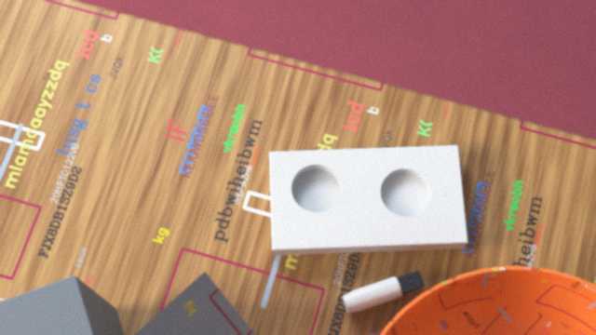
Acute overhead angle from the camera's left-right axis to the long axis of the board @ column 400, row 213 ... 2°
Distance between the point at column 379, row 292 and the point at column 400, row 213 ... 4 cm
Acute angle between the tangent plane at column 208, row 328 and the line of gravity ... 34°
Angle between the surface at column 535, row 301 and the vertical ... 33°
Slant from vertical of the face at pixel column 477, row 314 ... 45°
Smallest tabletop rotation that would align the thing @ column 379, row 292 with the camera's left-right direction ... 19°
